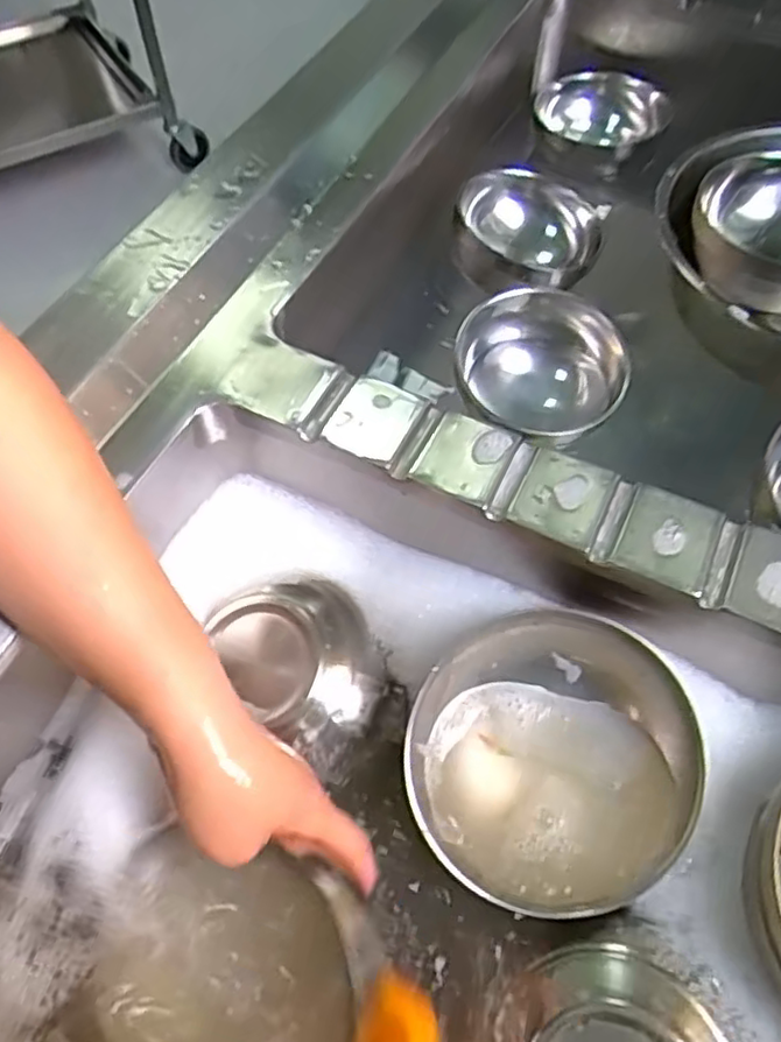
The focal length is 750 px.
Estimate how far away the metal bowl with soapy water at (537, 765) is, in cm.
38.8
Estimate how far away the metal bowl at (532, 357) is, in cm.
53.9
